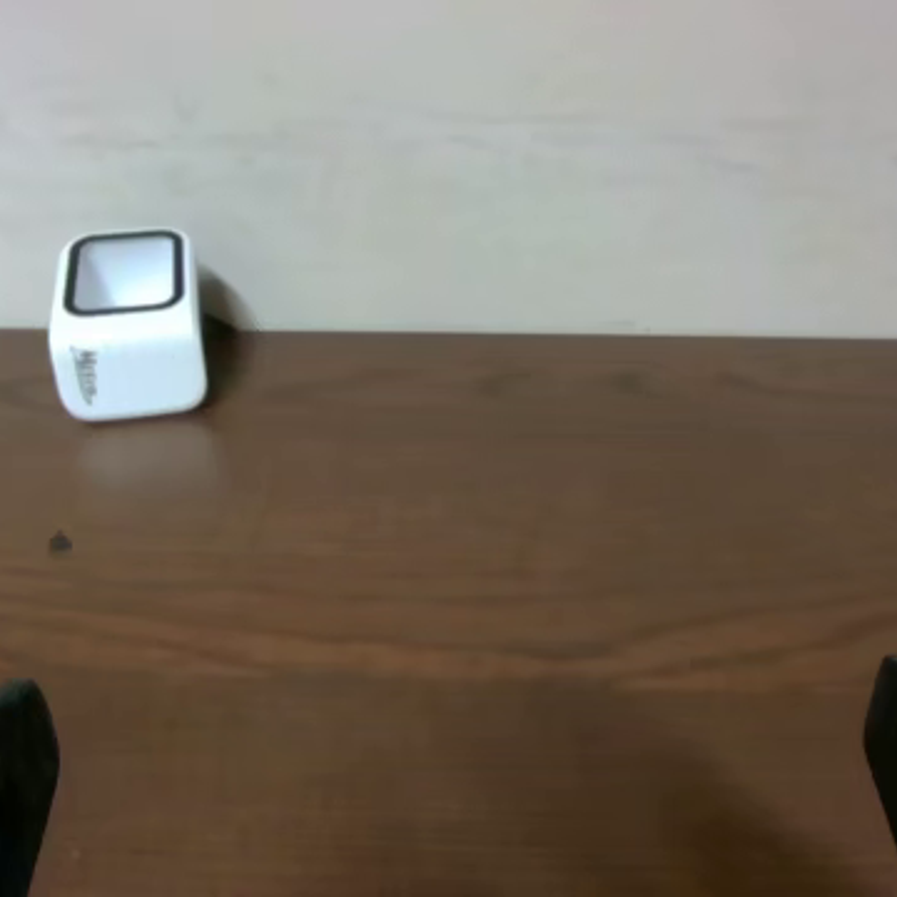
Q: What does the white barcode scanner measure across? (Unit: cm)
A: 8.6
